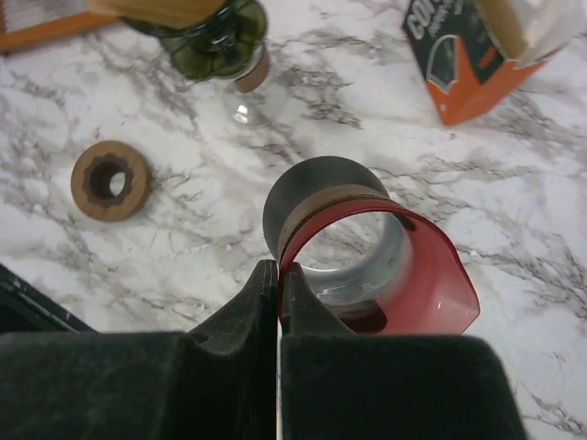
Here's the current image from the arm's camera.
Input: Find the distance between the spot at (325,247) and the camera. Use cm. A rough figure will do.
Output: The camera is separated from the spot at (325,247) by 42 cm.
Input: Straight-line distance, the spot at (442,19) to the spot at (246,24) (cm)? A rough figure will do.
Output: Taking depth into account, the spot at (442,19) and the spot at (246,24) are 20 cm apart.
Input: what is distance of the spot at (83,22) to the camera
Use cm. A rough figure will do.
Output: In this image, the depth of the spot at (83,22) is roughly 46 cm.
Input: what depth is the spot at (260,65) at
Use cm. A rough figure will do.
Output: The scene depth at the spot at (260,65) is 34 cm.
